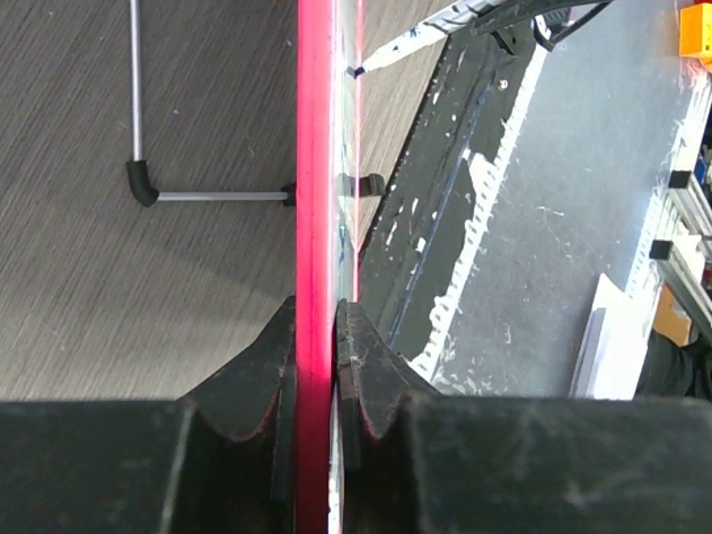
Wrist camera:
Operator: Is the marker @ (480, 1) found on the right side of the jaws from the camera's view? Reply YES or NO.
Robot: YES
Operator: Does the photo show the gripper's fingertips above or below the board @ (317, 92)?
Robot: below
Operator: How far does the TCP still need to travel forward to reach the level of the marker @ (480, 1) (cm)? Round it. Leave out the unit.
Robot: 13
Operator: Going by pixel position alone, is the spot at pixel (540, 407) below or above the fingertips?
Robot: below
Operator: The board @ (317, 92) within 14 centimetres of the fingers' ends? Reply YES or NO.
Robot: YES
